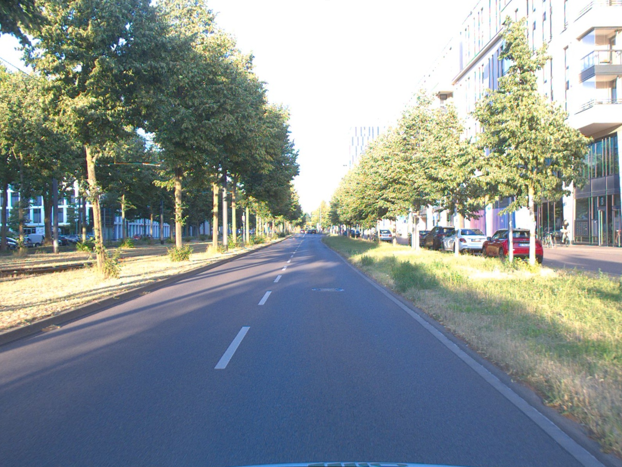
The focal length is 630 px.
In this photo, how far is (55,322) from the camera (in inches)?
395

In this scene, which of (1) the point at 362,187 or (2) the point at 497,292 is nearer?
(2) the point at 497,292

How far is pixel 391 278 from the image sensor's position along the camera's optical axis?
60.2ft

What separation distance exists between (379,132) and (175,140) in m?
25.3

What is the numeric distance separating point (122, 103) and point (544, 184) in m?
12.6

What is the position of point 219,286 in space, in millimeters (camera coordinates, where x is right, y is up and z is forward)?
(-2596, -1425, 17910)

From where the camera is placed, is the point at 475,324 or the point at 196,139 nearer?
the point at 475,324

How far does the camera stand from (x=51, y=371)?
698cm

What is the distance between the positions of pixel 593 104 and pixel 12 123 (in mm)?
35330

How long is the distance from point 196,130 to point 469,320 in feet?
61.3

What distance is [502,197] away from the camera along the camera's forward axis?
741 inches

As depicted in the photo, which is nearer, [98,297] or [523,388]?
[523,388]

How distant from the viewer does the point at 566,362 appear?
6570 mm

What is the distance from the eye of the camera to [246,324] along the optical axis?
34.3 feet

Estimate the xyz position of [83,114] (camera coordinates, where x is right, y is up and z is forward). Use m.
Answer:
(-5.77, 2.87, 16.03)

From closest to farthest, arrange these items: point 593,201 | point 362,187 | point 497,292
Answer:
point 497,292 → point 593,201 → point 362,187

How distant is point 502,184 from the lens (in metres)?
16.7

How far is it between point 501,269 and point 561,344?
40.5 ft

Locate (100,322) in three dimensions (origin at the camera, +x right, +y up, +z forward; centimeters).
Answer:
(-360, -144, 1085)

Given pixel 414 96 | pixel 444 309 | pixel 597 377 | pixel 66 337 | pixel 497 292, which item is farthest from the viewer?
pixel 414 96

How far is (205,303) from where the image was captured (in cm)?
1342

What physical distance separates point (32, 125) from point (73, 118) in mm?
22002

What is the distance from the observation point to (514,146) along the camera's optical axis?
17.0 metres
